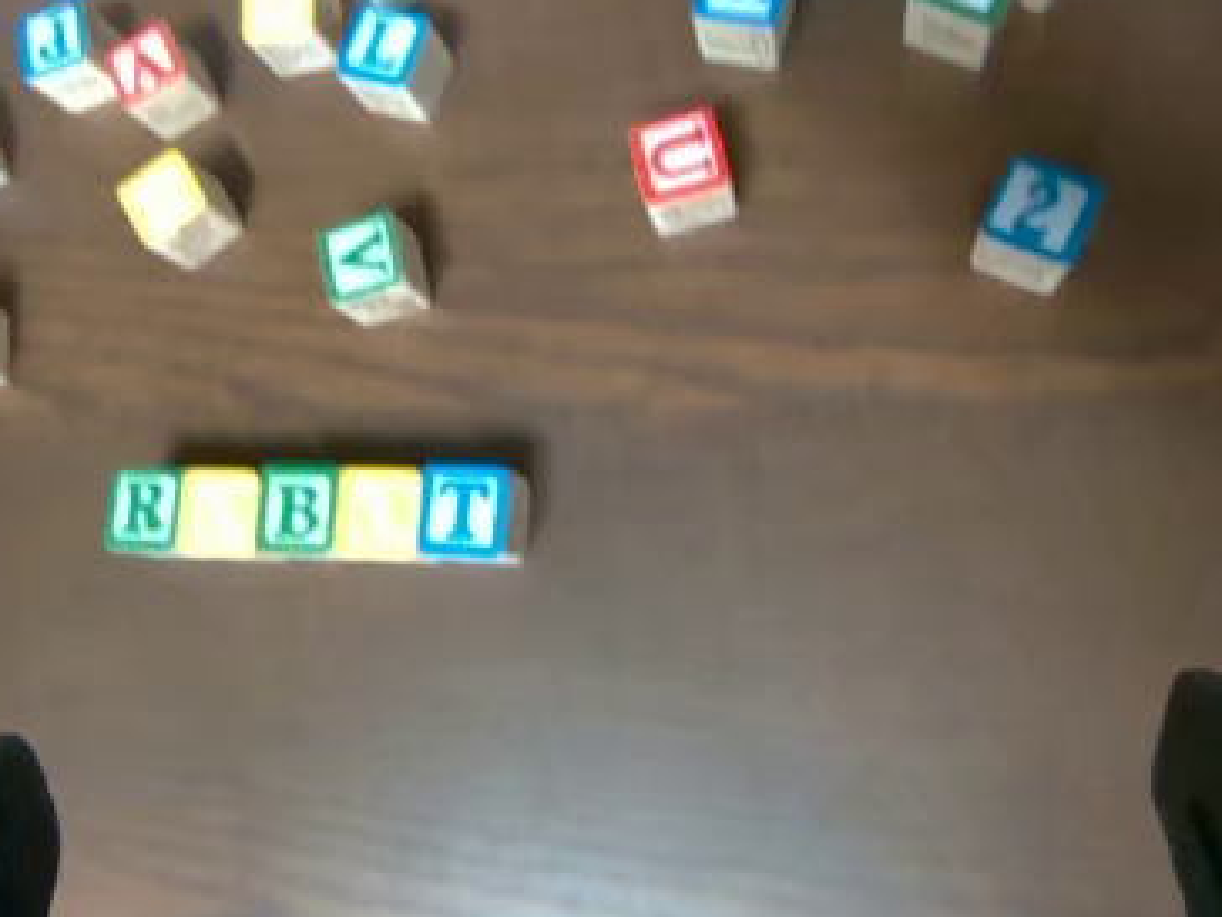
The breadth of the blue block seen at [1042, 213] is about 3.0cm.
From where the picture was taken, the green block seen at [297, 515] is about 37.9cm away.
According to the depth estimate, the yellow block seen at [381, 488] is 37.4cm from the camera.
